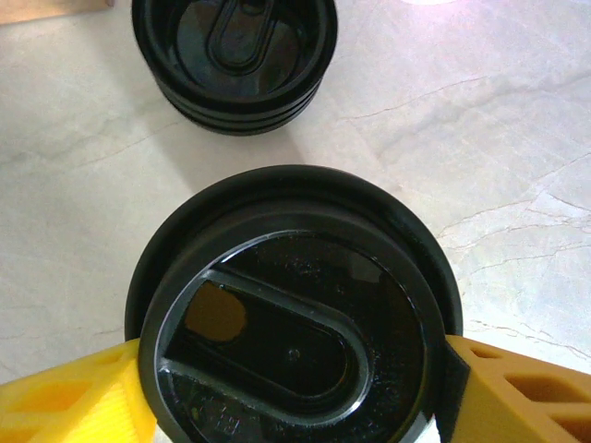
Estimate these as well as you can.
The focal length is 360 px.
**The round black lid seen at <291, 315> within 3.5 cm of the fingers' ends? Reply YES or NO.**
YES.

